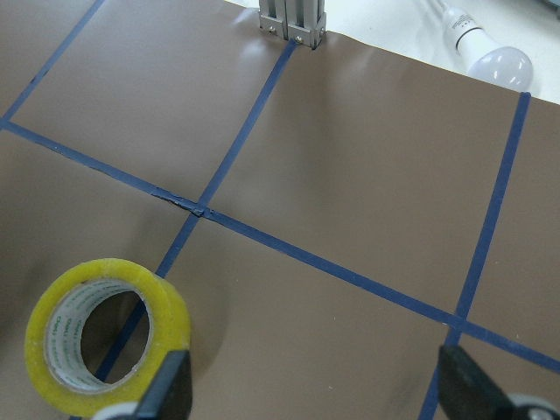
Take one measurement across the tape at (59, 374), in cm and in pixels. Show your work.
Real size ≈ 11.4 cm
Edge pixels: (43, 397), (157, 277)
Size in pixels = √((157 - 43)² + (397 - 277)²) = 166 px
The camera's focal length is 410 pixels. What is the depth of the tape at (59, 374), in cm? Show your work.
Distance = focal length · real size / size in pixels = 410 · 11.4 / 166 = 28.2 cm
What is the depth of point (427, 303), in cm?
33.3
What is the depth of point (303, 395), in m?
0.31
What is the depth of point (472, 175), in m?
0.37
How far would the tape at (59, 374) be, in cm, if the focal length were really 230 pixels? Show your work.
Distance = focal length · real size / size in pixels = 230 · 11.4 / 166 = 15.8 cm
